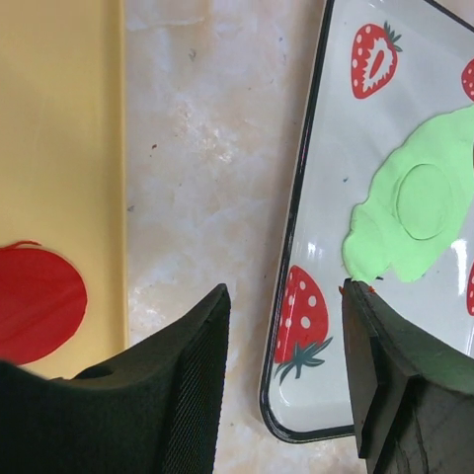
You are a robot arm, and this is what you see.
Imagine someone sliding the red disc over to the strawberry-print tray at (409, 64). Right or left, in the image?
Right

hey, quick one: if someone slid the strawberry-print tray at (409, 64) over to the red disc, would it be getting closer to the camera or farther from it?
Closer

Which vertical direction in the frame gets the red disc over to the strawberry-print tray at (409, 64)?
Up

